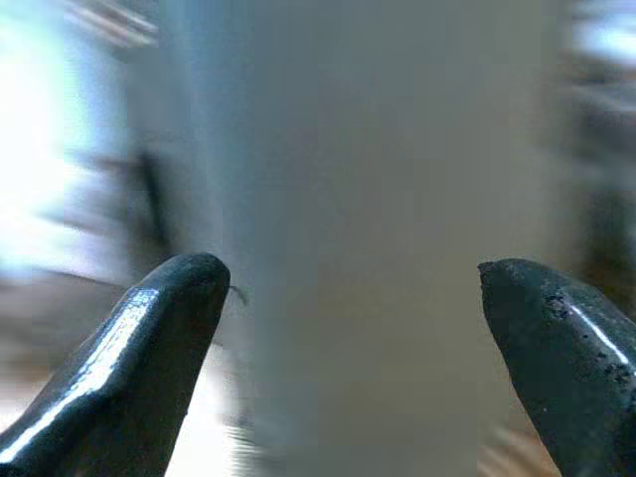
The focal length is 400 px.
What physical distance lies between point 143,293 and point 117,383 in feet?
0.06

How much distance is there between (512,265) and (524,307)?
0.01 m

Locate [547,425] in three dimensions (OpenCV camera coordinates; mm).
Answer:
(43, 36, 76)

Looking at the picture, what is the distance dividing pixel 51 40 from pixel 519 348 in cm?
98.8

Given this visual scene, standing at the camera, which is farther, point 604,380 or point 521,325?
point 521,325

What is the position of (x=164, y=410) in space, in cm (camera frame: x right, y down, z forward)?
(-2.6, 3.0, 6.9)

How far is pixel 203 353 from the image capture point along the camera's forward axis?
0.09 metres

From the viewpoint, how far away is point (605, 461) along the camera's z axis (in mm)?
62

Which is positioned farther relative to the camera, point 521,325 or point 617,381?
point 521,325

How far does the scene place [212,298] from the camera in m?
0.09

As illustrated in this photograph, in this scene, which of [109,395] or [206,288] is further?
[206,288]

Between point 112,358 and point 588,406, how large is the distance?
74 mm

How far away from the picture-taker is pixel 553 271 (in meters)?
0.08

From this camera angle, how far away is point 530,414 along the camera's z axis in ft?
0.27

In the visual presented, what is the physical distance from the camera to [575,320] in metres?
0.07

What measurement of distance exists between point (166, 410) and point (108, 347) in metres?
0.02

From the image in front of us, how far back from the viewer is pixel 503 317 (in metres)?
0.09

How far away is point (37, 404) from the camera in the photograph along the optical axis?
5.6 cm

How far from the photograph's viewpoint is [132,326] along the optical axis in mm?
65

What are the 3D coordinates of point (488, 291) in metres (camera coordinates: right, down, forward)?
(0.041, 0.014, 0.097)
